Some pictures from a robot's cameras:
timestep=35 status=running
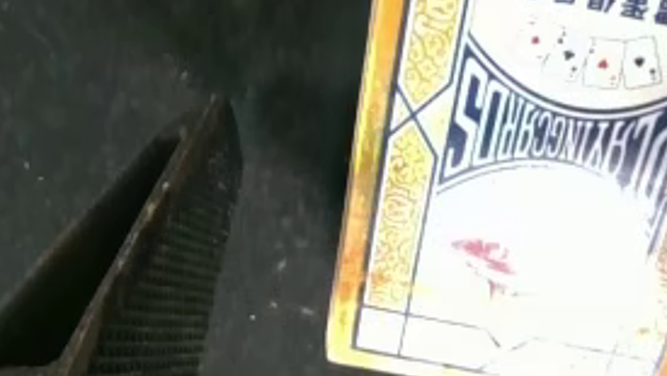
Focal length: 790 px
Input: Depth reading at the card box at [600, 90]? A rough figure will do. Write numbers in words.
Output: one hundred ten millimetres
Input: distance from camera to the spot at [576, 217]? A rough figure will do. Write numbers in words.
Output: one hundred twenty-one millimetres
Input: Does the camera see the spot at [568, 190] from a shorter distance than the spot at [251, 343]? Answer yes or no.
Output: yes
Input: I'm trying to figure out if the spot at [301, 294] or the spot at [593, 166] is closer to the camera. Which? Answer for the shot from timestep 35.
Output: the spot at [593, 166]
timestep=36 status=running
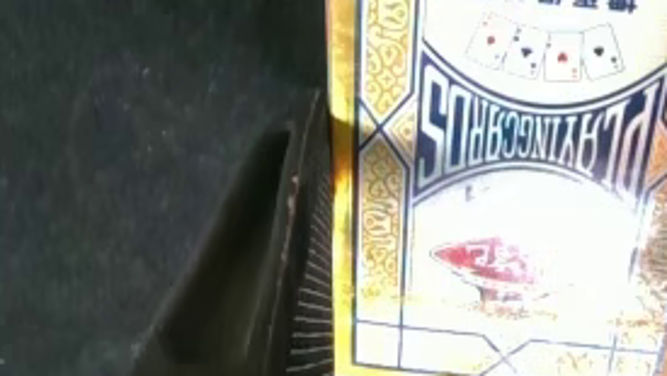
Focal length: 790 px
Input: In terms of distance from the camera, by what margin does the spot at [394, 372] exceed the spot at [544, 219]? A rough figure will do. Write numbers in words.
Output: twenty-one millimetres
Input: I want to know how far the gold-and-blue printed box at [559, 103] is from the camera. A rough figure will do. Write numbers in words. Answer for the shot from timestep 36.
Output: one hundred eight millimetres
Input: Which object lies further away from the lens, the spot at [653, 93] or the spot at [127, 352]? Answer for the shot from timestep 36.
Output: the spot at [127, 352]
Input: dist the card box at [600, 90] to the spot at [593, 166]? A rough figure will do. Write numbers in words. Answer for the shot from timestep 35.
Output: thirteen millimetres
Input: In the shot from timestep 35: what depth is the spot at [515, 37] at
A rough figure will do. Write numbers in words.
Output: one hundred nine millimetres
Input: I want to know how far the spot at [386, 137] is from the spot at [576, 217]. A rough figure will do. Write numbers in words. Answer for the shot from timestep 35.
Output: thirty-three millimetres
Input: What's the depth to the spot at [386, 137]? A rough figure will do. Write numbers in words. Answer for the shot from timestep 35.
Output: one hundred twenty-two millimetres
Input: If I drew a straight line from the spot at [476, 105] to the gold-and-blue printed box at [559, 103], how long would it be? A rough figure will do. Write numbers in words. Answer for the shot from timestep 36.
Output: twelve millimetres
